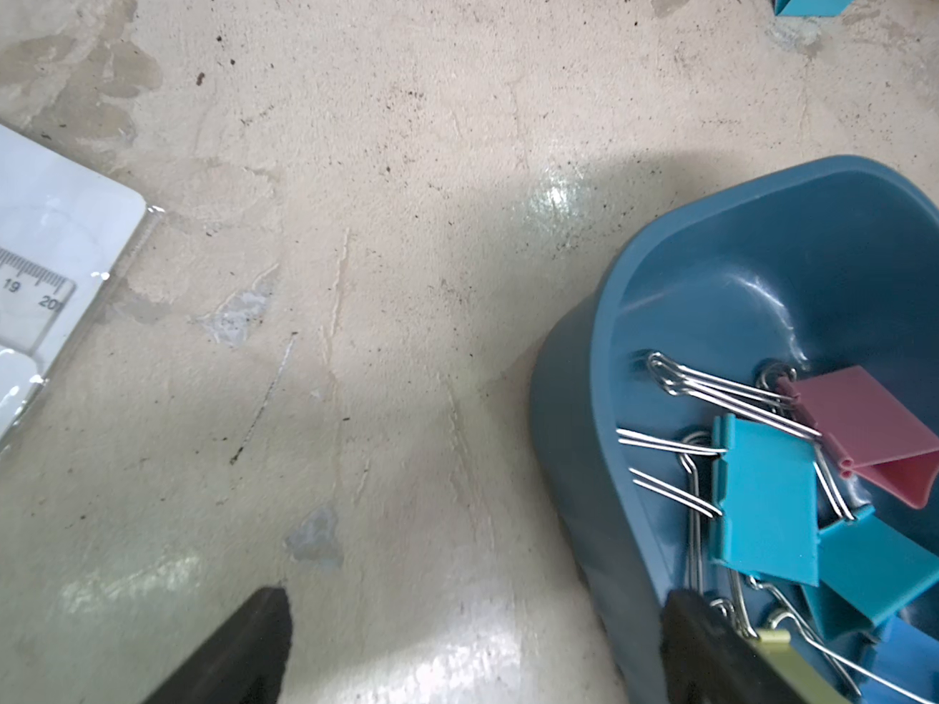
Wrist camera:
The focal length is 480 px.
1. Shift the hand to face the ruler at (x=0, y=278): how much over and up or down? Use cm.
About 12.8cm left and 4.5cm up.
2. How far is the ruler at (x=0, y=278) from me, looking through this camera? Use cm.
Depth: 12.6cm.
